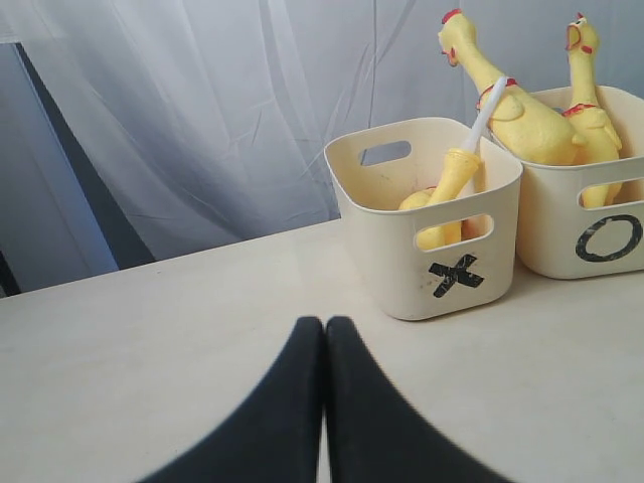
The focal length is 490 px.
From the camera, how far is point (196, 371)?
53.7 cm
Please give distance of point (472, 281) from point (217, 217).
61.8 cm
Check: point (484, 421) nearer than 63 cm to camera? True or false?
true
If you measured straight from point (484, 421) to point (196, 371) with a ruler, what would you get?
29.5 cm
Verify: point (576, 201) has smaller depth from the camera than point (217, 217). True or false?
true
